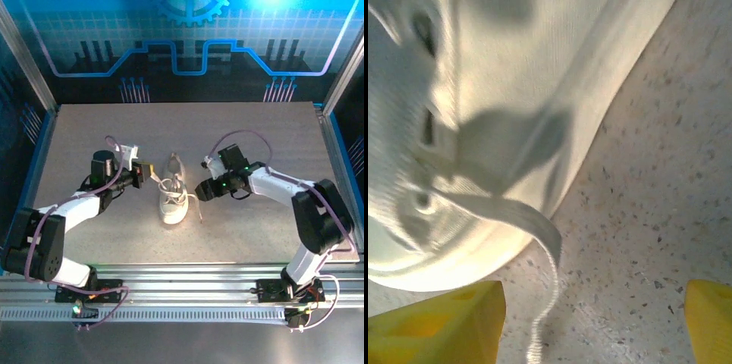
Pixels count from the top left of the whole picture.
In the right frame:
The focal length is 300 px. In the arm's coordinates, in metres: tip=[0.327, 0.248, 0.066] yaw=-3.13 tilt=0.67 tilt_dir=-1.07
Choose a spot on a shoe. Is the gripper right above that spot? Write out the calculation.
Shoe: at (505, 83)
Spot straight below the gripper: (634, 268)
Error right in the picture ≈ -0.033 m
Error up in the picture ≈ 0.074 m
Picture right, in the arm's axes = (cos(yaw), sin(yaw)) = (cos(-3.13), sin(-3.13)) = (-1.000, -0.012)
Picture up, in the arm's axes = (-sin(yaw), cos(yaw)) = (0.012, -1.000)
Move = error right × picture right + error up × picture up = -0.033 × (-1.000, -0.012) + 0.074 × (0.012, -1.000) = (0.034, -0.074) m
New position = tip + move = (0.327, 0.248) + (0.034, -0.074) = (0.361, 0.174) m
Distance to move = √(0.034² + (-0.074)²) = 0.081 m
Lined up (within 0.02 m)? 0.081 ≥ 0.02, so no
